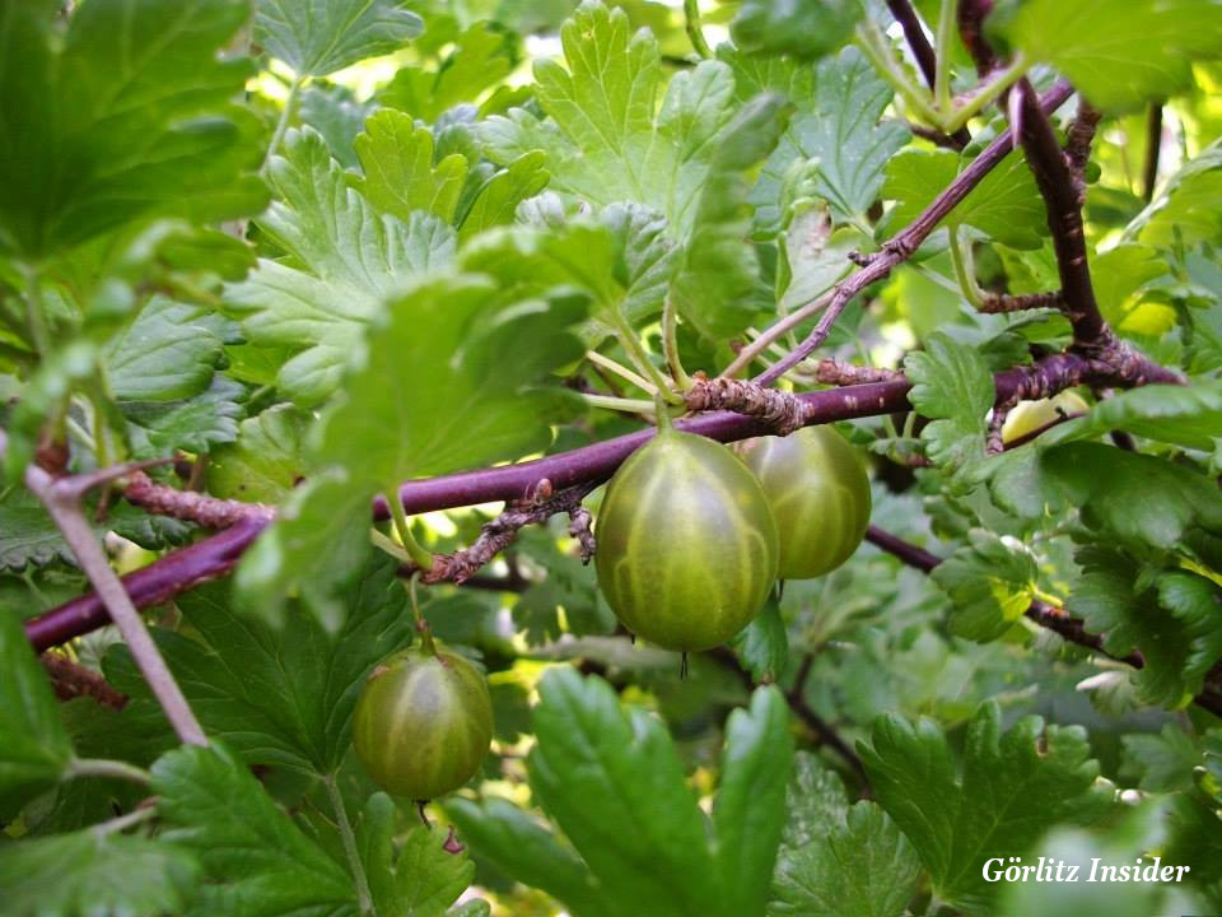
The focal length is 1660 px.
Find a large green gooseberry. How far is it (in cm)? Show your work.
Position in the image: (686, 543)
Edges: (676, 431), (691, 650)
Span in the image = √((691 - 676)² + (650 - 431)²) = 220 px
Real span ≈ 2.2 cm
Distance from the camera = focal length × real span / span in the image = 1660 × 2.2 / 220 = 16.6 cm
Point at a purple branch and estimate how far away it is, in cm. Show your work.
Position in the image: (908, 240)
Edges: (760, 382), (1068, 84)
Span in the image = √((1068 - 760)² + (382 - 84)²) = 429 px
Real span ≈ 4.8 cm
Distance from the camera = focal length × real span / span in the image = 1660 × 4.8 / 429 = 18.6 cm
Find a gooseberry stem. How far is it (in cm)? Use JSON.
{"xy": [407, 535], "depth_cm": 16.6}
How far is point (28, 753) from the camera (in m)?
0.149
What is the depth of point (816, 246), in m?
0.193
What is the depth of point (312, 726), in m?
0.191
